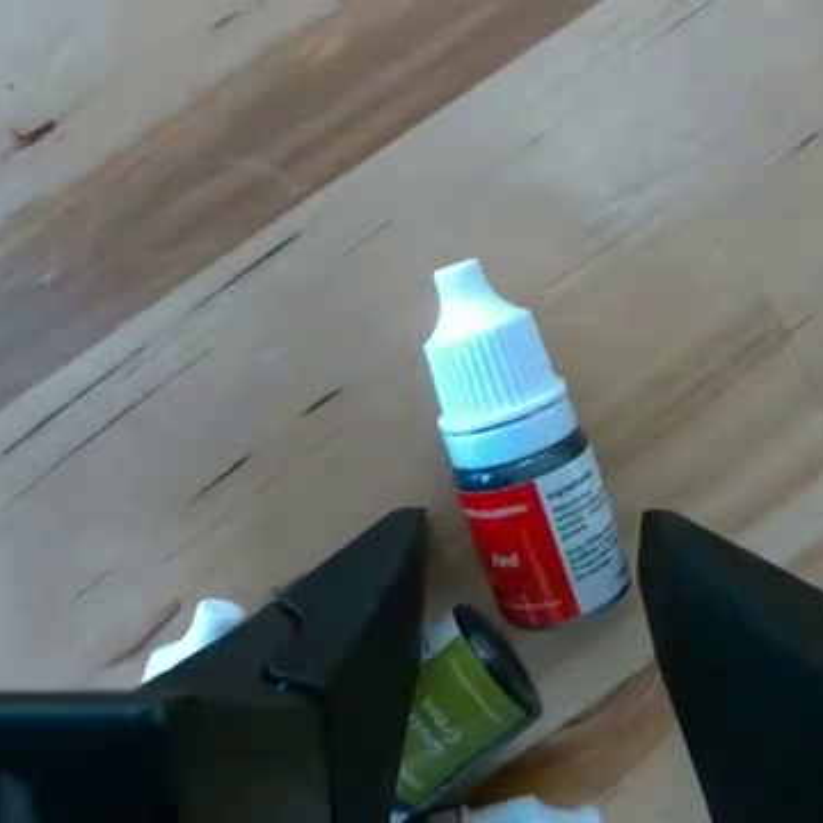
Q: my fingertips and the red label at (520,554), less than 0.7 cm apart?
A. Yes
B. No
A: B
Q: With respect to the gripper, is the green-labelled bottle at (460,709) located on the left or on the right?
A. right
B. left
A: B
